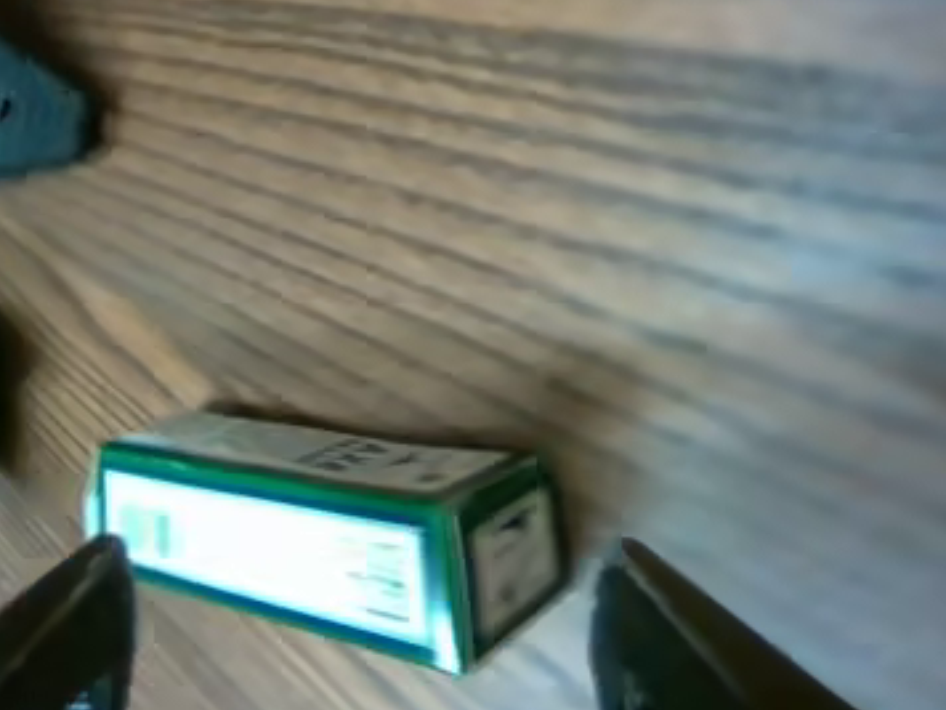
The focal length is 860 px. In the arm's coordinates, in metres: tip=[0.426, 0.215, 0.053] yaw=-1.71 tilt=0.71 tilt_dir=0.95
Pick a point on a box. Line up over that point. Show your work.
Box: pixel (381, 541)
Where the gripper would land: (578, 448)
Error right in the picture ≈ -0.017 m
Error up in the picture ≈ -0.009 m
Picture right, in the arm's axes = (cos(yaw), sin(yaw)) = (cos(-1.71), sin(-1.71)) = (-0.139, -0.990)
Picture up, in the arm's axes = (-sin(yaw), cos(yaw)) = (0.990, -0.139)
Move = error right * picture right + error up * picture up = -0.017 * (-0.139, -0.990) + (-0.009) * (0.990, -0.139) = (-0.007, 0.018) m
New position = tip + move = (0.426, 0.215) + (-0.007, 0.018) = (0.419, 0.233) m
Distance to move = sqrt((-0.007)^2 + 0.018^2) = 0.019 m
Lined up already (within 0.02 m)? 0.019 < 0.02, so yes
